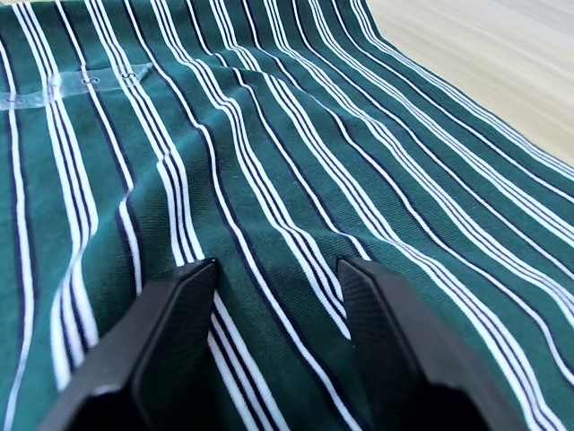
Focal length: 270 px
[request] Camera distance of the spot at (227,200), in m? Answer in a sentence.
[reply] From the viewpoint of this photo, the spot at (227,200) is 0.122 meters away.
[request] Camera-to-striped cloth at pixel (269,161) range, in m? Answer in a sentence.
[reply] The camera is separated from the striped cloth at pixel (269,161) by 0.141 meters.
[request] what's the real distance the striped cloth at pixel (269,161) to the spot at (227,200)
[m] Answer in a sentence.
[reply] The vector from the striped cloth at pixel (269,161) to the spot at (227,200) has a length of 0.034 meters.
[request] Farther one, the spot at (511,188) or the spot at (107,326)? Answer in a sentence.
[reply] Depth comparison of the spot at (511,188) and the spot at (107,326): the farther is the spot at (511,188).
